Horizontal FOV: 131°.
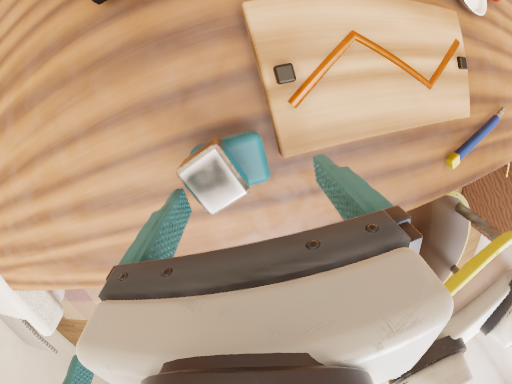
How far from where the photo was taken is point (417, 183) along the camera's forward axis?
0.878ft

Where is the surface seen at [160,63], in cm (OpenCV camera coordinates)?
(-9.5, -12.8, 18.4)

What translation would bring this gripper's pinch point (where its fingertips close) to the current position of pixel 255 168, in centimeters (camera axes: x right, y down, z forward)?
(0.5, -1.5, 1.8)

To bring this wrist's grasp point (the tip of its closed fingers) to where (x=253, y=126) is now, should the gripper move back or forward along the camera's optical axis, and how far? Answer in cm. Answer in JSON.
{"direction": "forward", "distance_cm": 3.5}

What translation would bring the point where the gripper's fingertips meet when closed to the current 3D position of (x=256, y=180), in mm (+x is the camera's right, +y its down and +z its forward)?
(6, -5, 23)

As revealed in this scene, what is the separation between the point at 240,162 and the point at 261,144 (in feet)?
0.081

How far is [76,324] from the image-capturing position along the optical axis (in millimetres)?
1559

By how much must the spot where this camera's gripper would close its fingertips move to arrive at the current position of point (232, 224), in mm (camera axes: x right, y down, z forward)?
(-23, 45, 80)

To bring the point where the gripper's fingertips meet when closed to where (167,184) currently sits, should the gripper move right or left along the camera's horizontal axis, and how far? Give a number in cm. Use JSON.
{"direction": "left", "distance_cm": 9.3}

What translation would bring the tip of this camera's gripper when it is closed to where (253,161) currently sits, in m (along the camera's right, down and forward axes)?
(0.003, -0.021, 0.015)

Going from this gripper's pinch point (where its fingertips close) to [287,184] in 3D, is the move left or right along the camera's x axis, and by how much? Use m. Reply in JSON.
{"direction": "right", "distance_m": 0.041}

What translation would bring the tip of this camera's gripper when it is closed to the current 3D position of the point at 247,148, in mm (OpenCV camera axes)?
(-2, -32, 10)

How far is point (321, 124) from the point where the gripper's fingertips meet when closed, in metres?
0.092

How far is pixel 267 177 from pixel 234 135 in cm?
5.0

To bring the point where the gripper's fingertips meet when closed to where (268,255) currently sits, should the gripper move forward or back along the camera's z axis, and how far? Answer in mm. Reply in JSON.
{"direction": "back", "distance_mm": 117}

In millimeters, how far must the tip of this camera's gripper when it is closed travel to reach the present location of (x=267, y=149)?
63

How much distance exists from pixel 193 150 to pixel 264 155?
65 mm

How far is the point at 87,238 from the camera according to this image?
25.7cm

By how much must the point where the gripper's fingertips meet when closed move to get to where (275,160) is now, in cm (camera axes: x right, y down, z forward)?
(2.6, -2.8, 5.2)

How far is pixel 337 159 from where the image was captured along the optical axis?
0.797ft
